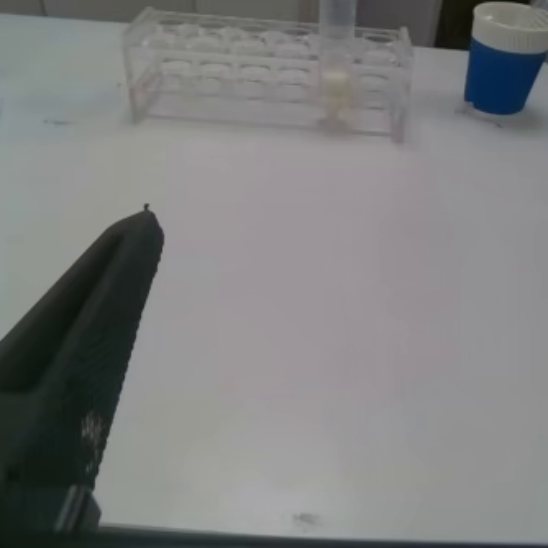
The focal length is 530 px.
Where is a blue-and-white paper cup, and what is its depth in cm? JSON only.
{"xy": [514, 28], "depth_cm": 44.8}
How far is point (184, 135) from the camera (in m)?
0.453
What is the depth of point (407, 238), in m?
0.367
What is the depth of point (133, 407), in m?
0.256
